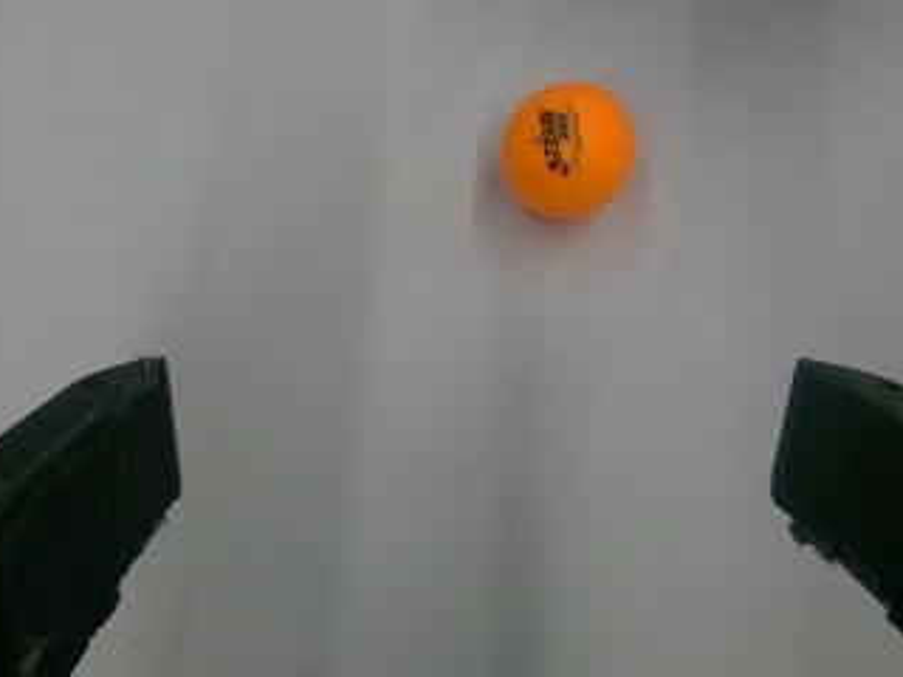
Q1. What's the orange table tennis ball's width in mm? Answer in JSON.
A1. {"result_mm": 37}

Q2. Tell me the distance from the viewpoint to the orange table tennis ball. [mm] Answer in JSON.
A2. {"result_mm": 173}

